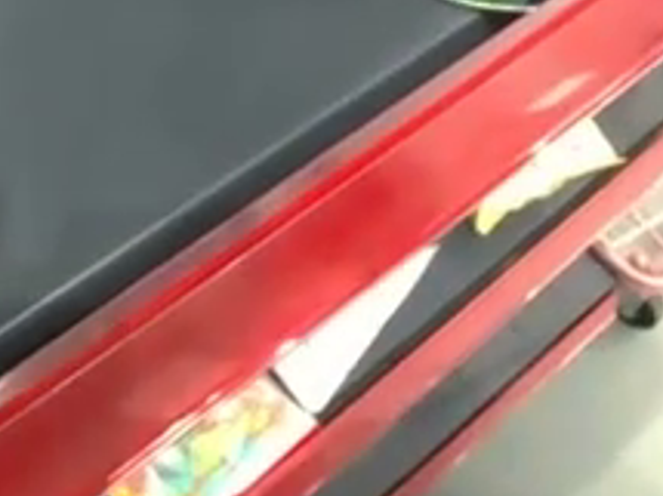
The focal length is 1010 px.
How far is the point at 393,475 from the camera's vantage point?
105.7cm

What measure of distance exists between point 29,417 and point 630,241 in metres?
1.127

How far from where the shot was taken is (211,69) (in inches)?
9.17

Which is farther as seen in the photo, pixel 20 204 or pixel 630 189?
pixel 630 189

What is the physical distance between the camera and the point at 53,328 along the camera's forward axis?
0.200 m

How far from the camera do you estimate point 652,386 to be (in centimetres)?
128.4

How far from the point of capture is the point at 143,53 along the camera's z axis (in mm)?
232

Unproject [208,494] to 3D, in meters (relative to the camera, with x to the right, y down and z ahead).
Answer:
(-0.073, 0.141, 0.595)

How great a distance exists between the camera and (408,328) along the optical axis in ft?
2.206

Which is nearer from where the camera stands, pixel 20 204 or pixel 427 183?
pixel 20 204

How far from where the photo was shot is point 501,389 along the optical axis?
114.7 centimetres

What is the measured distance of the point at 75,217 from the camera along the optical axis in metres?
0.210

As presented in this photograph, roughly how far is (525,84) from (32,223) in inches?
5.21

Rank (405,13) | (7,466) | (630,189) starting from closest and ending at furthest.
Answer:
(7,466), (405,13), (630,189)

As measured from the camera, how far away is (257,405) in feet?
2.034

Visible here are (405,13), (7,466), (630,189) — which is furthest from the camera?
(630,189)

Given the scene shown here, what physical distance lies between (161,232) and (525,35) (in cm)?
10.8

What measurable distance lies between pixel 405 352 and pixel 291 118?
0.451 metres

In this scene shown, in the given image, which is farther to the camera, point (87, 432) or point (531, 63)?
point (531, 63)

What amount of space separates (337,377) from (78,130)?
0.439 metres

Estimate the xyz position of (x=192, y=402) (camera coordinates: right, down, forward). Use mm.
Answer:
(-32, 35, 230)

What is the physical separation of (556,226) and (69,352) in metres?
0.572

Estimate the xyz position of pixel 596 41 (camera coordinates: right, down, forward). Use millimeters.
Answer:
(72, -57, 280)
